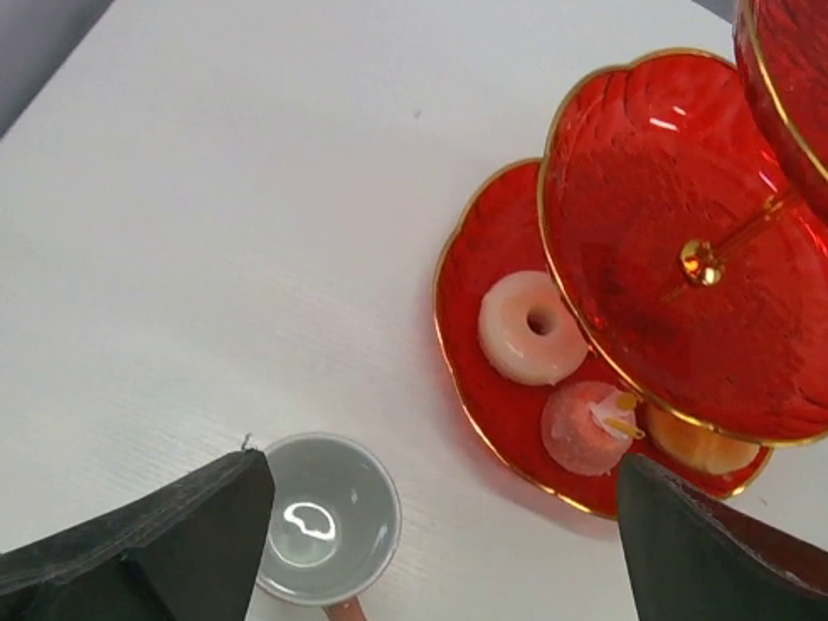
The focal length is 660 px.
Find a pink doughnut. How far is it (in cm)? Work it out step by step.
Pixel: (532, 342)
Opposite edges: (498, 282), (555, 382)
Apparent span = sqrt((555 - 498)^2 + (382 - 282)^2) = 115 px
Actual span ≈ 6.6 cm
Depth = focal length * actual span / apparent span = 660 * 6.6 / 115 = 37.9 cm
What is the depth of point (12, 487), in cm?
31.4
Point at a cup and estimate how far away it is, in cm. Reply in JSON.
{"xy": [334, 520], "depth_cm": 30.1}
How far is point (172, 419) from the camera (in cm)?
34.3
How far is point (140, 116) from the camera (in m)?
0.39
